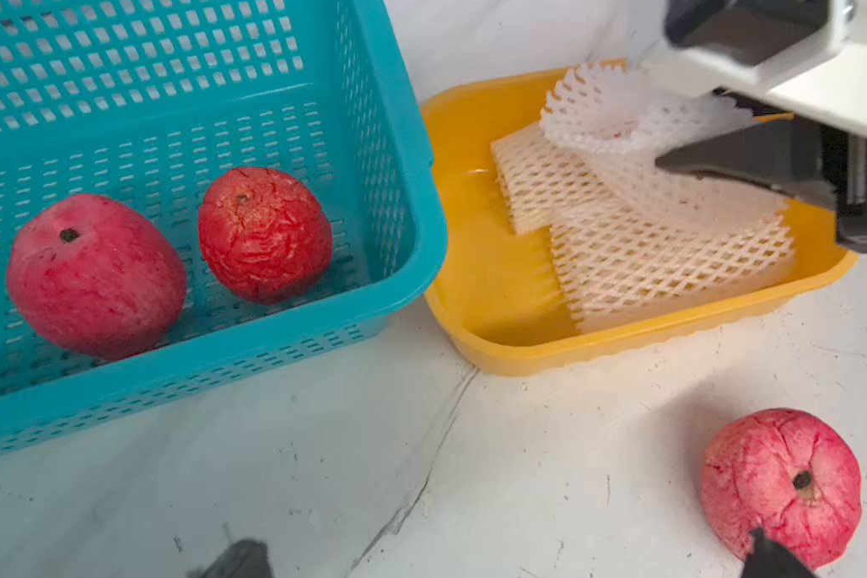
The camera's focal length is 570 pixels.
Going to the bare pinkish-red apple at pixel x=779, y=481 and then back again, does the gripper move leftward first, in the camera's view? No
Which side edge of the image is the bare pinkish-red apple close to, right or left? Right
